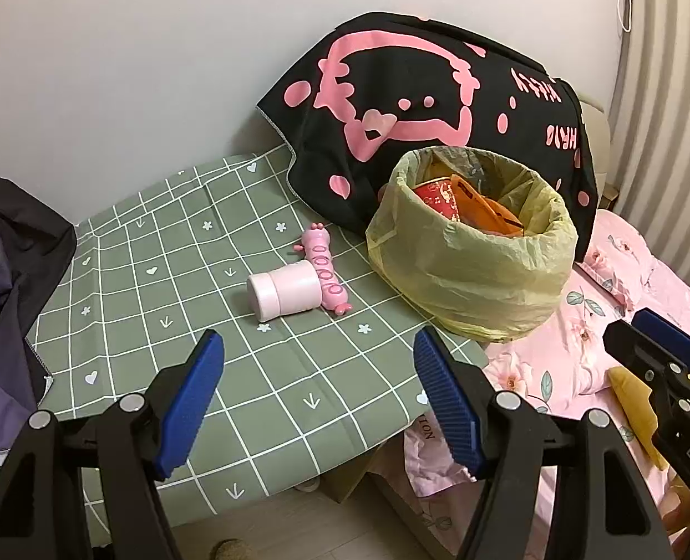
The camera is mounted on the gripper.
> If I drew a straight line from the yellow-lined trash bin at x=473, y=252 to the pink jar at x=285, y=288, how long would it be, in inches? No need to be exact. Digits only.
7
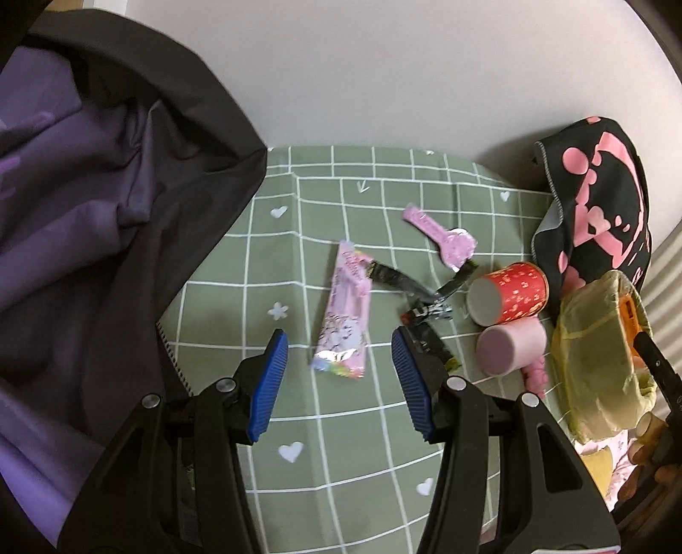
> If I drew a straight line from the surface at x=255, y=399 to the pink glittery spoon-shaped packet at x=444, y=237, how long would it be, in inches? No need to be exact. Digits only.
11
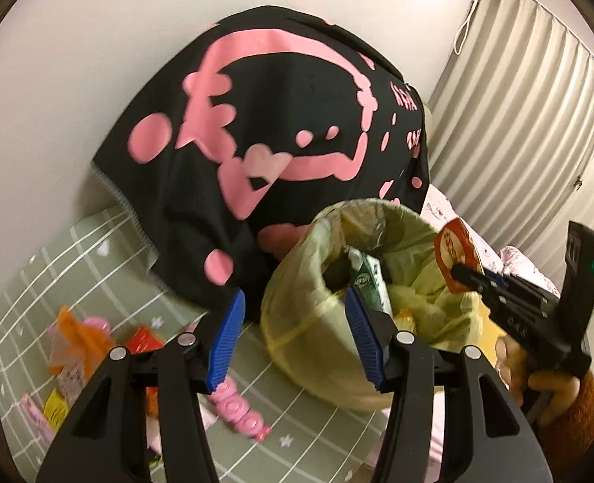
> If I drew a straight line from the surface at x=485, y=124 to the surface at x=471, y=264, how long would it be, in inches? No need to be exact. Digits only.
72
